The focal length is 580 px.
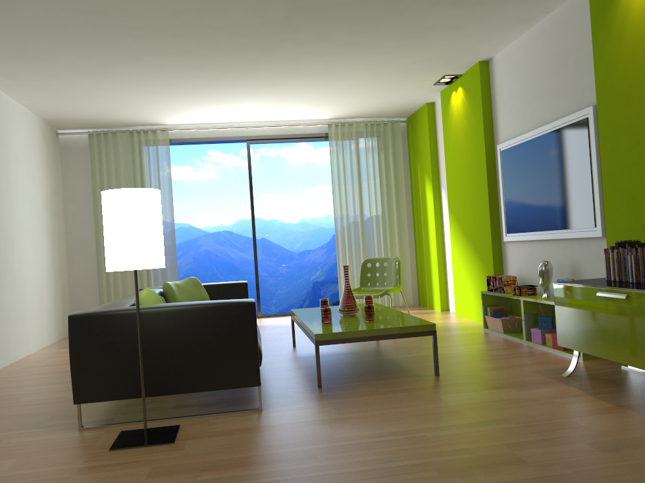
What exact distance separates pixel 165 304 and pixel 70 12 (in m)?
2.25

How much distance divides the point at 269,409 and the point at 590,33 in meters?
3.40

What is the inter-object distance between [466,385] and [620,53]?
2.31 metres

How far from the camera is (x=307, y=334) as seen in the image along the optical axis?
416 cm

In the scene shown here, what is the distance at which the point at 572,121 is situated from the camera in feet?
14.4

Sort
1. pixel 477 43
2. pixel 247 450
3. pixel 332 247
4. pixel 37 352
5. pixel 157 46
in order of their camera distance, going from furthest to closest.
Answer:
pixel 332 247
pixel 37 352
pixel 477 43
pixel 157 46
pixel 247 450

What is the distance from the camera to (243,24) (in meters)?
4.44

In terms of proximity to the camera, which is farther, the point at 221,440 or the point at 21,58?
the point at 21,58

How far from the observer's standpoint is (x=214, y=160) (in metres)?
13.9

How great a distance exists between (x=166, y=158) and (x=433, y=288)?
12.7 feet

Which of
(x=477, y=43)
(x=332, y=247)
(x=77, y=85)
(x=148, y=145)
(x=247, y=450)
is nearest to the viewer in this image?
(x=247, y=450)

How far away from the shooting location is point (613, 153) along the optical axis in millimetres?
3846

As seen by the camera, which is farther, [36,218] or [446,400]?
[36,218]

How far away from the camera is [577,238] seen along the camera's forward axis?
448 cm

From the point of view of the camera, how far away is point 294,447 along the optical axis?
8.64 ft

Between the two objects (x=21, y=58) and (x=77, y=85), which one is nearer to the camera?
(x=21, y=58)

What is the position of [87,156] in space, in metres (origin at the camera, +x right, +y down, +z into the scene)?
(-3.06, -1.11, 7.60)

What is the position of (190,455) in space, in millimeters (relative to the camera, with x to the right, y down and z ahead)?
(-595, 964, 2625)

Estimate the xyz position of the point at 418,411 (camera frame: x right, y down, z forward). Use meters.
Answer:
(0.51, 0.90, 3.07)

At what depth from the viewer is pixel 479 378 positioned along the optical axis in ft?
12.1

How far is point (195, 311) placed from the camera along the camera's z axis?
3213mm

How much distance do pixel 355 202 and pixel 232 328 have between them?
495 centimetres

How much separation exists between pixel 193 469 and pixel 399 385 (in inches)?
62.6
